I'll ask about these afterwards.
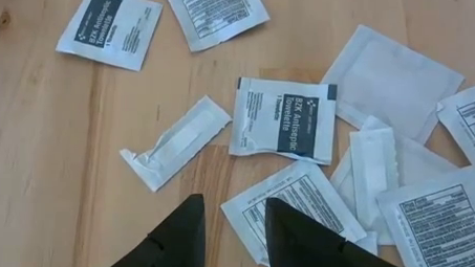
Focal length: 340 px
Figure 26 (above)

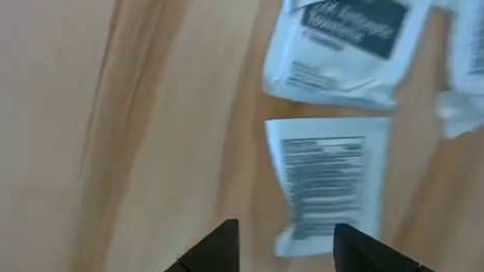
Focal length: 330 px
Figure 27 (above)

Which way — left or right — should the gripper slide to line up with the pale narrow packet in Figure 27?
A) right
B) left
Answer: A) right
